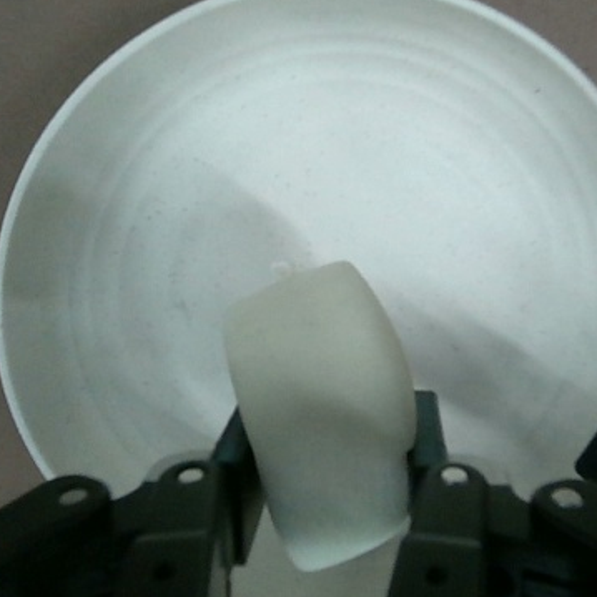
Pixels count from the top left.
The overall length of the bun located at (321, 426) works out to 6.0 centimetres.
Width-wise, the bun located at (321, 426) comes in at 3.5 centimetres.
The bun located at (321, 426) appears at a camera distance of 13.0 centimetres.
